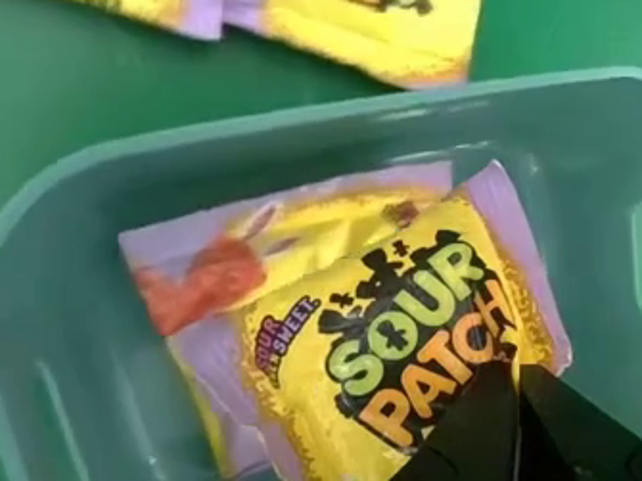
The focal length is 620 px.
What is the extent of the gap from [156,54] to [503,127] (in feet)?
0.30

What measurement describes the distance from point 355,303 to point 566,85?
72mm

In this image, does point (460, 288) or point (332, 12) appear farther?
point (332, 12)

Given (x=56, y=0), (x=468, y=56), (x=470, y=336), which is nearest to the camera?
(x=470, y=336)

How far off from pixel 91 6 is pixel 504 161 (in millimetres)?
115

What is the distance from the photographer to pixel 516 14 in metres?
0.19

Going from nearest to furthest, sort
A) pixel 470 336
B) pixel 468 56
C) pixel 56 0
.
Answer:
pixel 470 336, pixel 56 0, pixel 468 56

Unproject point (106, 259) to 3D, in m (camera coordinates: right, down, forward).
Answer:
(-0.050, 0.005, 0.159)

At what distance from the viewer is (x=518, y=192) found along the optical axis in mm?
189

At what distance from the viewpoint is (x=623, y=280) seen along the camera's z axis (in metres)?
0.18

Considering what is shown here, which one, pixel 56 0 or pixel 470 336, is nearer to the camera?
pixel 470 336

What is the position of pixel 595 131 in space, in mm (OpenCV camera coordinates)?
(75, -30, 161)

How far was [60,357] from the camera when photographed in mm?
154

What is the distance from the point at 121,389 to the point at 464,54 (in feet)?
0.42

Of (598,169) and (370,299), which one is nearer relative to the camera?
(370,299)

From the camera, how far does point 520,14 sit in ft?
0.61

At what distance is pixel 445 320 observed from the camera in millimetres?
103

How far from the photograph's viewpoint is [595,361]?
183 mm

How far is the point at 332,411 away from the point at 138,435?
0.08 meters

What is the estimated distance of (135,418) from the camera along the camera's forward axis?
16.5 centimetres

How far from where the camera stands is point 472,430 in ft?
0.24

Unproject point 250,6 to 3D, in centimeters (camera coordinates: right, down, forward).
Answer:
(-1.6, -5.5, 15.7)

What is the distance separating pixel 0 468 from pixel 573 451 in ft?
0.48
